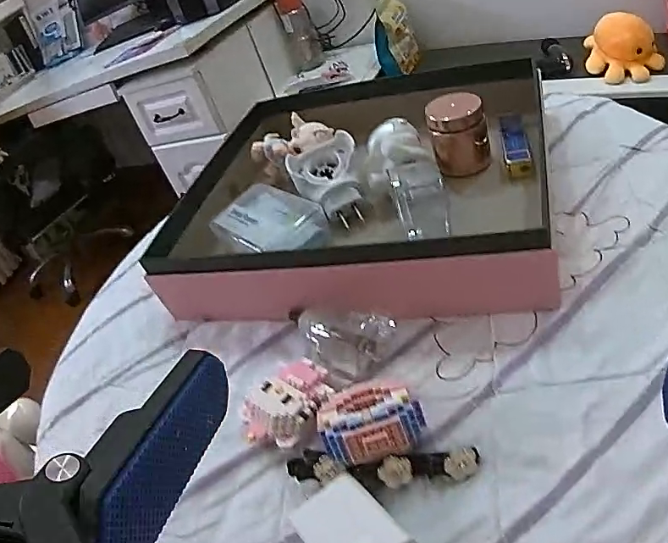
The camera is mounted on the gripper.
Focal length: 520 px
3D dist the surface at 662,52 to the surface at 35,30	2.55 meters
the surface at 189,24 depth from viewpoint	1.31 meters
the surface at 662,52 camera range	1.02 meters
